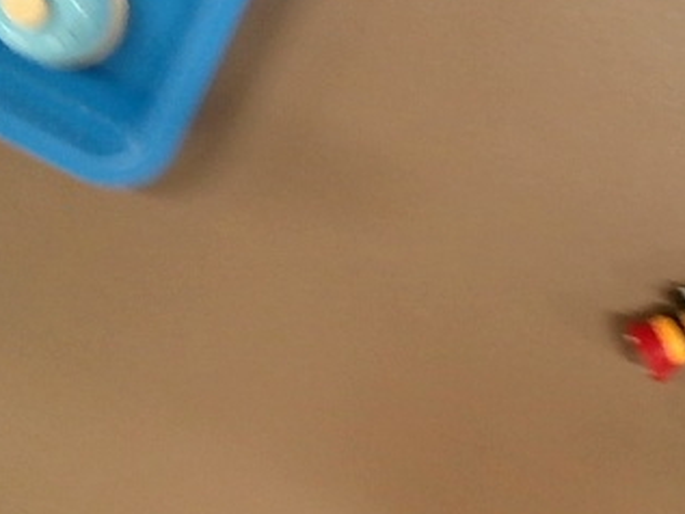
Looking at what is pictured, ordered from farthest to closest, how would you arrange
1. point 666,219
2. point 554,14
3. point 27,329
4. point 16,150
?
point 27,329 > point 16,150 > point 666,219 > point 554,14

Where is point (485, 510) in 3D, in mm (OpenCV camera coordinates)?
(93, 166, 535)

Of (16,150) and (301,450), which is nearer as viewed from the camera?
(16,150)

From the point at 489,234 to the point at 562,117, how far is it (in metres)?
0.077

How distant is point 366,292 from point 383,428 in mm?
92

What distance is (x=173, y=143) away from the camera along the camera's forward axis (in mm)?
442

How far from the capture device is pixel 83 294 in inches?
20.16

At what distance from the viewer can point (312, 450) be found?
0.532 meters

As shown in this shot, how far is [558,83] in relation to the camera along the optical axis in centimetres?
43.8

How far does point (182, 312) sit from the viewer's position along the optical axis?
0.509m

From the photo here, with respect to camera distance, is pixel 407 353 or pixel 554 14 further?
pixel 407 353

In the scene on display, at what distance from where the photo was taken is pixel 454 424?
515 mm

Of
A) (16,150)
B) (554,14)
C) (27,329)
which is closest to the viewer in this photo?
(554,14)

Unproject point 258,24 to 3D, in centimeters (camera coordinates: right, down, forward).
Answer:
(-4.2, -12.0, 44.7)

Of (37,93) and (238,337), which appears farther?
(238,337)

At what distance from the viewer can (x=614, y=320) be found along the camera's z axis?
48.1cm

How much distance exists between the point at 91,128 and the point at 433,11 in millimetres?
190

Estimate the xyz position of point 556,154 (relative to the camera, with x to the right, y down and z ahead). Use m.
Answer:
(0.118, -0.057, 0.452)

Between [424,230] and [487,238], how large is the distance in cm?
3.6

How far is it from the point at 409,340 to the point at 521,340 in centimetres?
6.7

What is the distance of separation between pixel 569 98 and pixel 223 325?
9.40 inches

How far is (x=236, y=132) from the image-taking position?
1.537 feet

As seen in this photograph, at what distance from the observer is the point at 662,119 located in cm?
43.8
